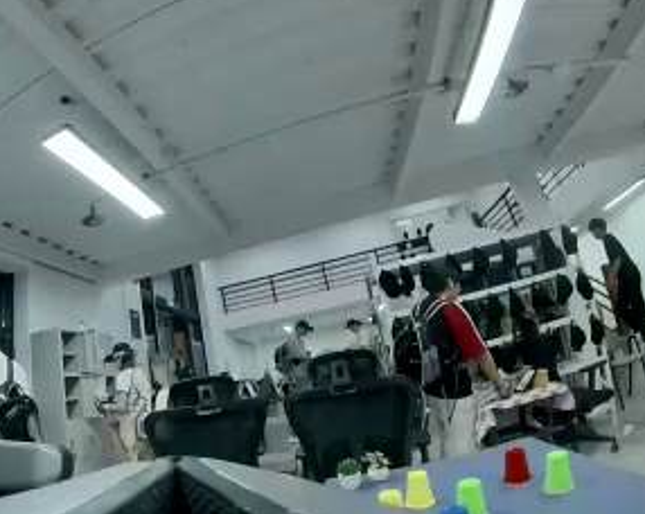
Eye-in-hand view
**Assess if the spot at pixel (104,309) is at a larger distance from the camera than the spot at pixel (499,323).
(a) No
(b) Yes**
b

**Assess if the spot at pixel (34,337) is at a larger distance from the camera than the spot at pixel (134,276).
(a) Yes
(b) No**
b

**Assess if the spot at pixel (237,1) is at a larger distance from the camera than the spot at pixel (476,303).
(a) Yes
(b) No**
b

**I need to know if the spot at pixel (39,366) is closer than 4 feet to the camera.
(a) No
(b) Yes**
a

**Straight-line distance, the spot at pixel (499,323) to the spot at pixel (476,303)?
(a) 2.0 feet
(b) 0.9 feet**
b

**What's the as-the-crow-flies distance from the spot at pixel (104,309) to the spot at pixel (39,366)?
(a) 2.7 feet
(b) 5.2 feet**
b

